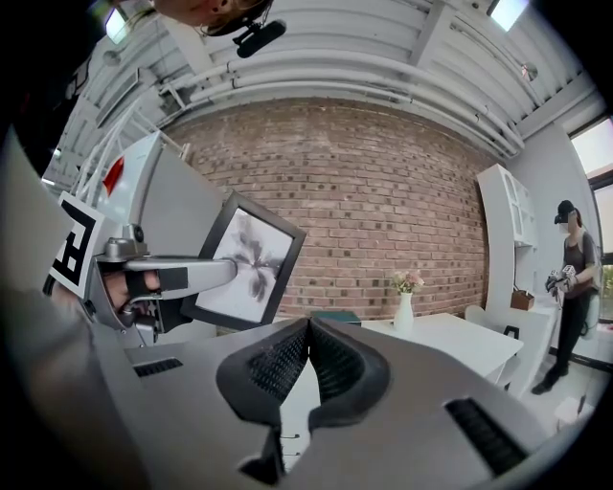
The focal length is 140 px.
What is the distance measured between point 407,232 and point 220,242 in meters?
1.042

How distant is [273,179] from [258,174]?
127 millimetres

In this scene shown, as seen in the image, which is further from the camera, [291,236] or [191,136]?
[191,136]

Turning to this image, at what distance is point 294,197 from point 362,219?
1.495 feet

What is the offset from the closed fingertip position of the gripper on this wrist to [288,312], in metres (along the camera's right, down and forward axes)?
(-0.119, 0.353, 0.742)

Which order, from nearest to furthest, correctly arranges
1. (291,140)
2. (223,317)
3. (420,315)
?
(223,317) < (420,315) < (291,140)

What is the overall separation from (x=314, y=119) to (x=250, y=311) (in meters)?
1.386

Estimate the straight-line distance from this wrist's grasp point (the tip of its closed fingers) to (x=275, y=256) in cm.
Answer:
9.4

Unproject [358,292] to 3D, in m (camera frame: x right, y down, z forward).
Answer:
(0.302, 0.279, 0.842)

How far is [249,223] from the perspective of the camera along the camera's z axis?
0.535ft

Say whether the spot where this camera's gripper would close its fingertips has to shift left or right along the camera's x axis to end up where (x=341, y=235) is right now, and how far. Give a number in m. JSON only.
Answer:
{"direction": "right", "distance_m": 0.204}

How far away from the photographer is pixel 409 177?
0.891m

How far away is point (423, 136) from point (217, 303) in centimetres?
174.6

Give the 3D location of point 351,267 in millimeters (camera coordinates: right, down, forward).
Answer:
(259, 126, 856)

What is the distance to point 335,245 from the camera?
2.857 ft

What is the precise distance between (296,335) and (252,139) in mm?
1348

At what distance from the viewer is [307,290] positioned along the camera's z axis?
855 millimetres

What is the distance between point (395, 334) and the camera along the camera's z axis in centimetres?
61.6

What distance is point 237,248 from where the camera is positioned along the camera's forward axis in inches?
6.18

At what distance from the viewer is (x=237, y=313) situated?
16.0 cm

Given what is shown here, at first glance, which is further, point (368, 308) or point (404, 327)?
point (368, 308)

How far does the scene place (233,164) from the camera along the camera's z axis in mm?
952

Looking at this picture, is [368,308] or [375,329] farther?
[368,308]

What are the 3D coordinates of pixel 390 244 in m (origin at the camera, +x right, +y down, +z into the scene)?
(0.517, -0.014, 0.859)

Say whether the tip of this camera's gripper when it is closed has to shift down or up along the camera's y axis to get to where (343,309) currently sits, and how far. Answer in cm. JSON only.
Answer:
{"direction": "down", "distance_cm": 33.2}

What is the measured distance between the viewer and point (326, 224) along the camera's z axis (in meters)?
0.884

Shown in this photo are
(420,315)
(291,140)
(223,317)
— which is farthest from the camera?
(291,140)
